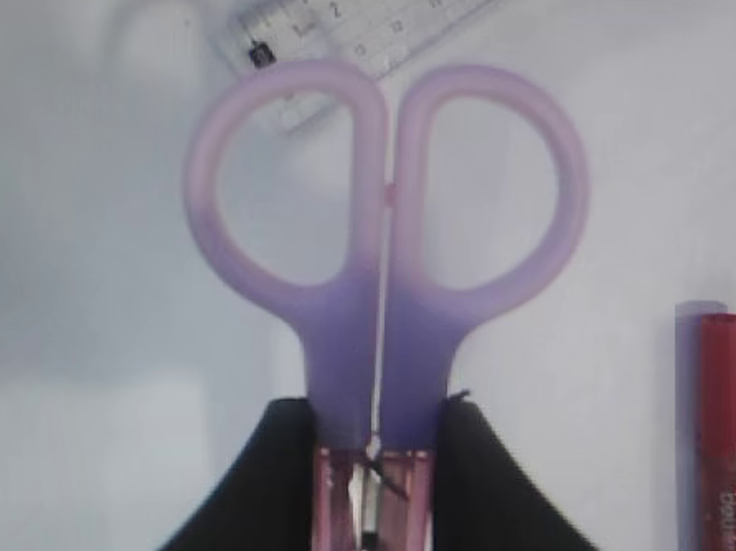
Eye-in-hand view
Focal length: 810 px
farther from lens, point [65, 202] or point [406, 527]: Point [65, 202]
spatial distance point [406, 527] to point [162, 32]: 12.2 cm
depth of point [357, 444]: 11.8 cm
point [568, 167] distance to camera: 19.2 cm
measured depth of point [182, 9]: 18.2 cm
